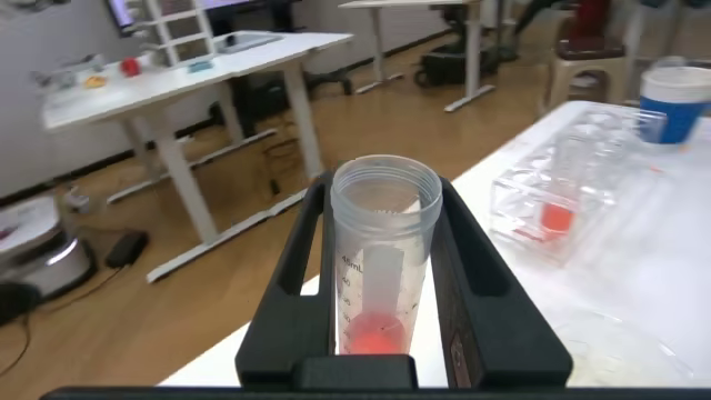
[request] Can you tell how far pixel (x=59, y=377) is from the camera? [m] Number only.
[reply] 1.169
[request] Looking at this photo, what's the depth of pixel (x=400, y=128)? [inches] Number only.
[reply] 95.4
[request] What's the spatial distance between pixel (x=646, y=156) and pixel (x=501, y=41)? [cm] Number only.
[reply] 332.3
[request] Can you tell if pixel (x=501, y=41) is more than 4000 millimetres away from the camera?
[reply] no
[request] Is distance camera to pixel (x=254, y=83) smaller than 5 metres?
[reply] yes
